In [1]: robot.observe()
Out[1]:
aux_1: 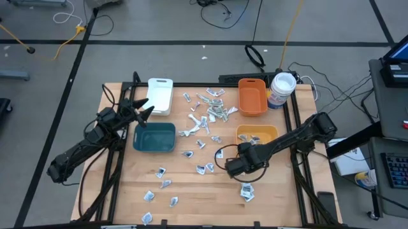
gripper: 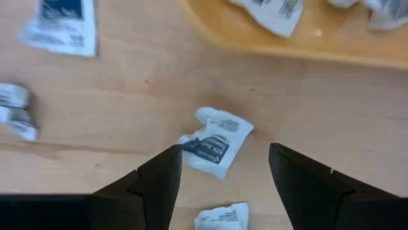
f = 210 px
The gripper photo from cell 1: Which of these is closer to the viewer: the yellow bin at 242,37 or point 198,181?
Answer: The yellow bin at 242,37.
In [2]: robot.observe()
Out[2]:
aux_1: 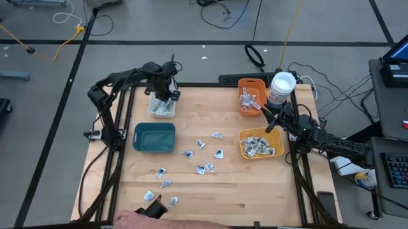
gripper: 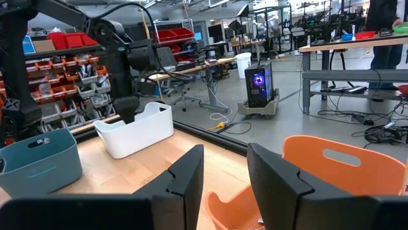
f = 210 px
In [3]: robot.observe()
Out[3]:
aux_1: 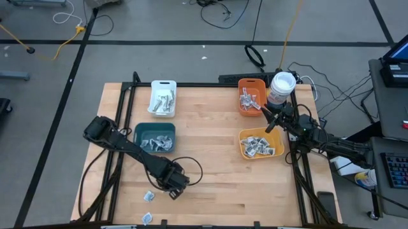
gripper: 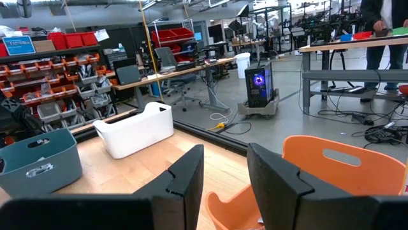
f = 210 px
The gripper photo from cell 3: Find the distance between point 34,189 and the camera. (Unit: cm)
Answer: 40.3 centimetres.
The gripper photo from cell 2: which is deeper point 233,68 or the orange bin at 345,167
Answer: Point 233,68.
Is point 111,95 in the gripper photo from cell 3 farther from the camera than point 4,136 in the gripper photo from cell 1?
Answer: Yes.
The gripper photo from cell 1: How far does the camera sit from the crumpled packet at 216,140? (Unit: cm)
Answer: 15.7 centimetres.
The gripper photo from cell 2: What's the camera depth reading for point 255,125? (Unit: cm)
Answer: 258.6 centimetres.
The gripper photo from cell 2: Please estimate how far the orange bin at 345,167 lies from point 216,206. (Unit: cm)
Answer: 18.4 centimetres.
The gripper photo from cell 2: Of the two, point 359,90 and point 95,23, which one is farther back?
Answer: Point 359,90.
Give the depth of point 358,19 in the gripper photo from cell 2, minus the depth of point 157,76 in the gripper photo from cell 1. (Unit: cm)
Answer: 224.2 centimetres.
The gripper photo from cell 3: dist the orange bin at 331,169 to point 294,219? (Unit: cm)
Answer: 28.1 centimetres.
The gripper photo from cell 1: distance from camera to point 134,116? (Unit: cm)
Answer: 15.8 centimetres.
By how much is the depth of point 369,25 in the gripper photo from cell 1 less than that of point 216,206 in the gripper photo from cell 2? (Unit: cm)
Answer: 10.8 centimetres.
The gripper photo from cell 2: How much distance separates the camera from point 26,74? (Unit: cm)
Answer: 55.4 centimetres.
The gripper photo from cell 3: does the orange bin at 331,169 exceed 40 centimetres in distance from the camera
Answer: No.
